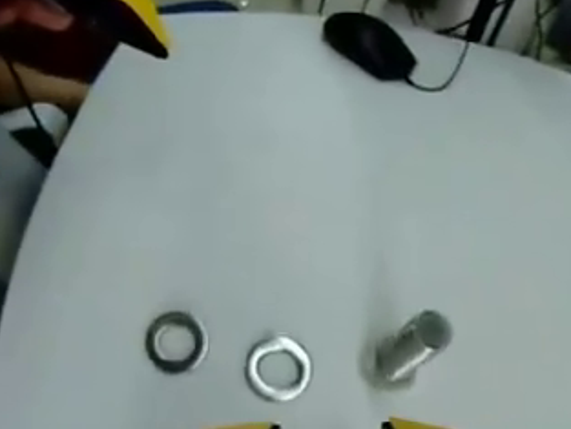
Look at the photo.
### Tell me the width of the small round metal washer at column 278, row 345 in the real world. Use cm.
Around 3.5 centimetres, I'd say.

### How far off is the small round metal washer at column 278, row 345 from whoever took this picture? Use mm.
209 millimetres.

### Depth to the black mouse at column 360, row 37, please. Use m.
0.337 metres or so.

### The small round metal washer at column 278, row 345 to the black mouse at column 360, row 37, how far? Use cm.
It comes to 30.0 centimetres.

